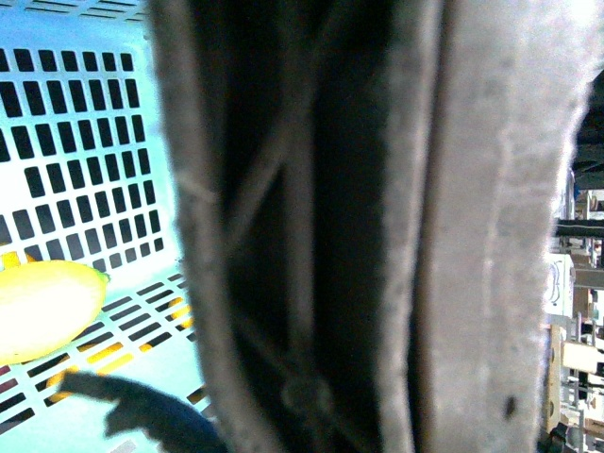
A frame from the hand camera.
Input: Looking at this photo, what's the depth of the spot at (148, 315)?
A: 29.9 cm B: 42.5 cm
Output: A: 29.9 cm
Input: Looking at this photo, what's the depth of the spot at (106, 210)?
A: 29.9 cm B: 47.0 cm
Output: A: 29.9 cm
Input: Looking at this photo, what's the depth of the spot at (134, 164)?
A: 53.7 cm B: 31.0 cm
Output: B: 31.0 cm
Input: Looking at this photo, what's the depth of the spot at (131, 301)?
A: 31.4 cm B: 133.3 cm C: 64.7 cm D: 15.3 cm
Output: A: 31.4 cm
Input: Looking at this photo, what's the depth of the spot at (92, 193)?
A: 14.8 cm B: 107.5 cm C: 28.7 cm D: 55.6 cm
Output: C: 28.7 cm
